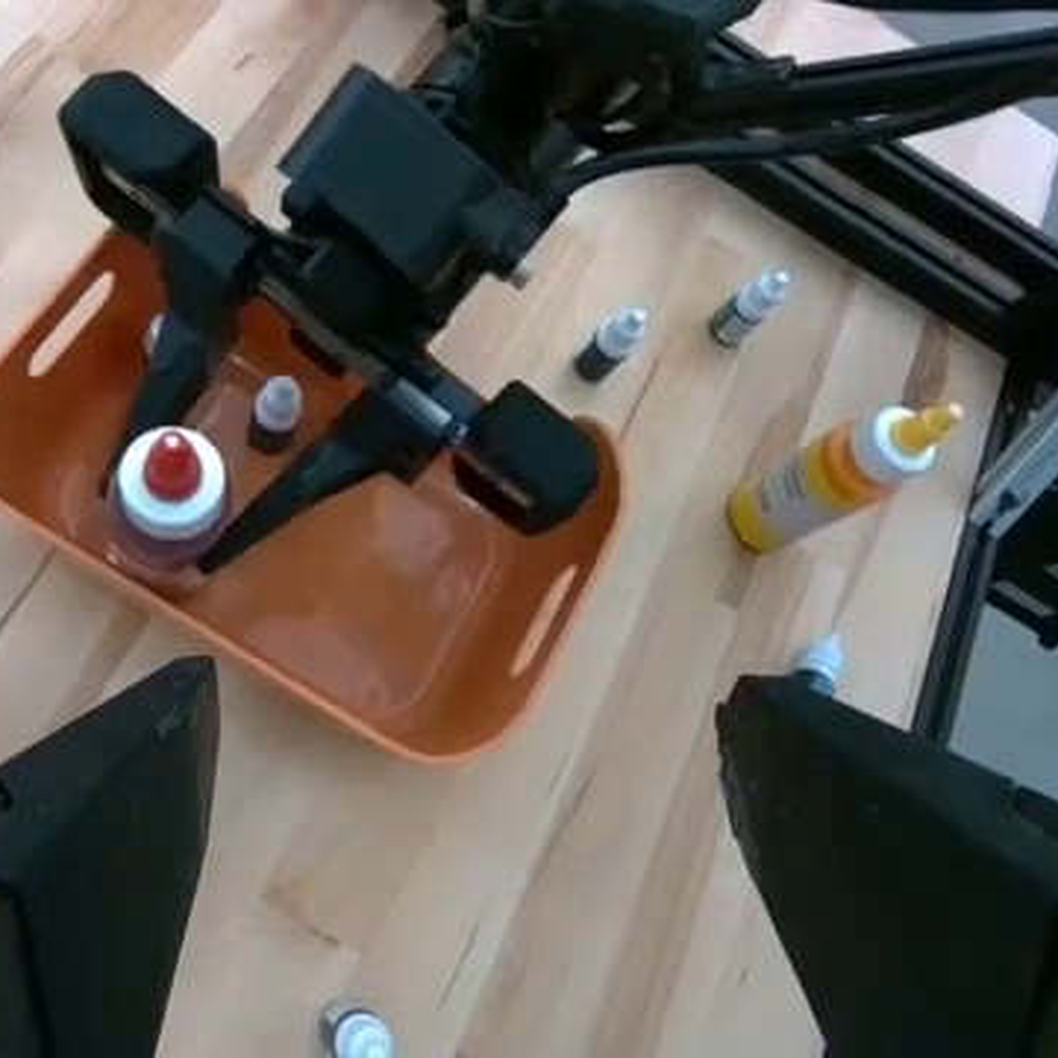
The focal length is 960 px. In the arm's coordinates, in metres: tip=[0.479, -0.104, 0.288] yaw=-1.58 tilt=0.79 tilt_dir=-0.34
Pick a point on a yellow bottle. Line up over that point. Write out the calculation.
Yellow bottle: pixel (827, 483)
Spot straight below the gripper: (198, 854)
Gap right in the image ≈ 0.231 m
Gap up in the image ≈ 0.141 m
Image right, in the arm's axes = (cos(yaw), sin(yaw)) = (cos(-1.58), sin(-1.58)) = (-0.009, -1.000)
Image up, in the arm's axes = (-sin(yaw), cos(yaw)) = (1.000, -0.009)
Move = gap right * image right + gap up * image up = 0.231 * (-0.009, -1.000) + 0.141 * (1.000, -0.009) = (0.139, -0.232) m
Target = tip + move = (0.479, -0.104) + (0.139, -0.232) = (0.618, -0.336) m
Distance to move = sqrt(0.139^2 + (-0.232)^2) = 0.270 m
Lined up already (within 0.02 m)? 0.270 >= 0.02, so no
